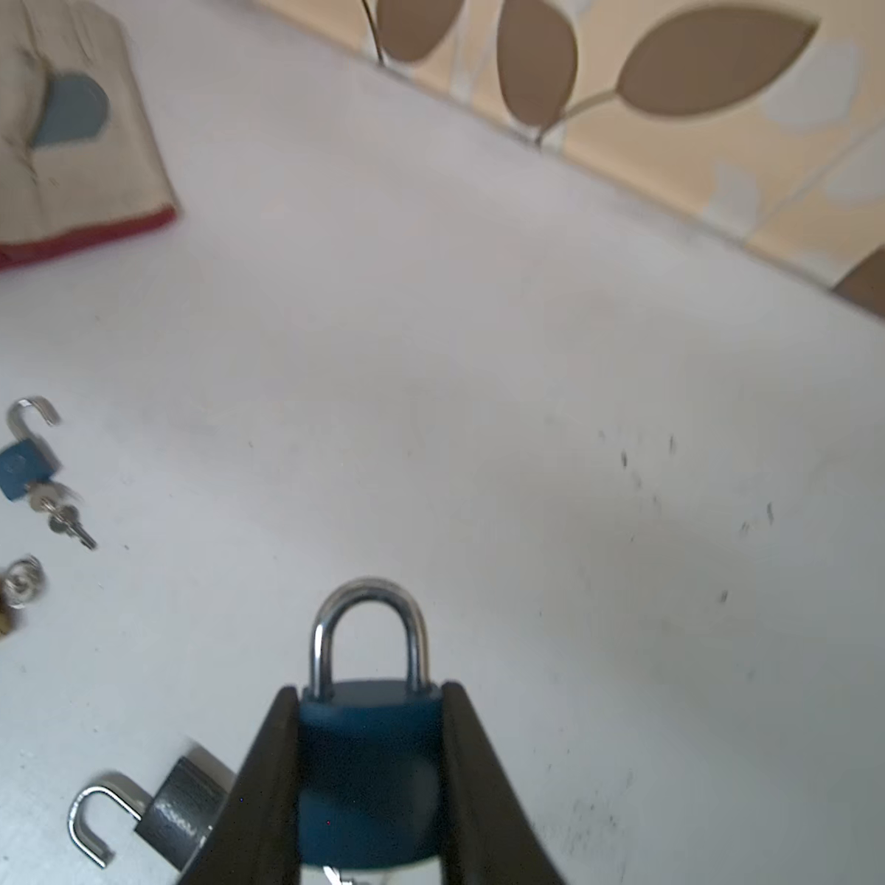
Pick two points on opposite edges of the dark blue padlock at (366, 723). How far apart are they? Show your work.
Physical size: about 2.2 cm
Edges: (299, 723), (441, 723)
Size in pixels = 441 - 299 = 142 px
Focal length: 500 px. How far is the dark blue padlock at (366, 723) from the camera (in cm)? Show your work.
Depth = focal length * physical size / size in pixels = 500 * 2.2 / 142 = 7.7 cm
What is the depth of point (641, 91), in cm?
38.4
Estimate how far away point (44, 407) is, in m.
0.294
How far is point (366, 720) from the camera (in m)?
0.077
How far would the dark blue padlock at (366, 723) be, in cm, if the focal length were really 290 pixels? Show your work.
Depth = focal length * physical size / size in pixels = 290 * 2.2 / 142 = 4.5 cm
